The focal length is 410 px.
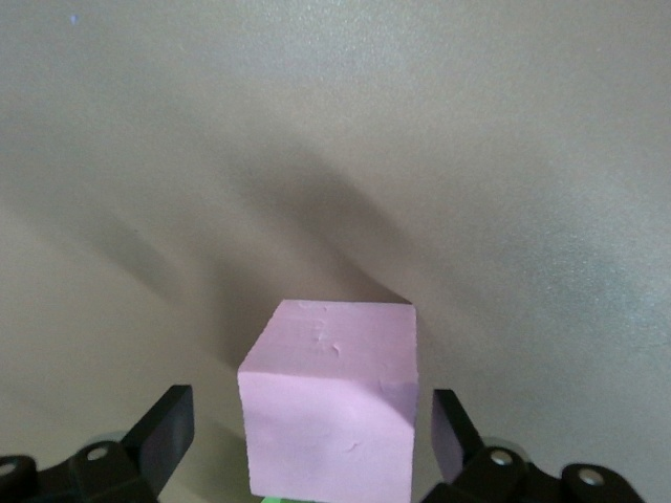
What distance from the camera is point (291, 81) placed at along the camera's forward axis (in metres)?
0.162

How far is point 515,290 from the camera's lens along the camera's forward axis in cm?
18.1

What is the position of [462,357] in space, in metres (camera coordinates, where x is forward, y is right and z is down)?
(0.196, 0.060, 0.049)

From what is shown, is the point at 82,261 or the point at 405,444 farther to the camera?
the point at 82,261

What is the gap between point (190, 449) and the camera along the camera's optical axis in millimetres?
238

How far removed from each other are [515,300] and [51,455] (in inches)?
11.43

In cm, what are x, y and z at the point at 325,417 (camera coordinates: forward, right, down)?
(14.4, -0.5, 5.7)

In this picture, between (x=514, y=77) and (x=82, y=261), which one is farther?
(x=82, y=261)

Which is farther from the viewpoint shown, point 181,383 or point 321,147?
point 181,383

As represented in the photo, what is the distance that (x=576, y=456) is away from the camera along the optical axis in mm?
207

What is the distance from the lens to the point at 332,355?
0.151 meters

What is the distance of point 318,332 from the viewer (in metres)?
0.167

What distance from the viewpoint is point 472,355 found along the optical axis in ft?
0.639

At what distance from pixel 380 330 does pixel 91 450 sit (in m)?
0.104

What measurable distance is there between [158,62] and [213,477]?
0.228 meters

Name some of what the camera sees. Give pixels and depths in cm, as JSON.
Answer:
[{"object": "pink block", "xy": [330, 402], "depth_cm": 14.1}]

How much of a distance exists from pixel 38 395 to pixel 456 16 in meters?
0.293

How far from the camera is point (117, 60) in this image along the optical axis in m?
0.167
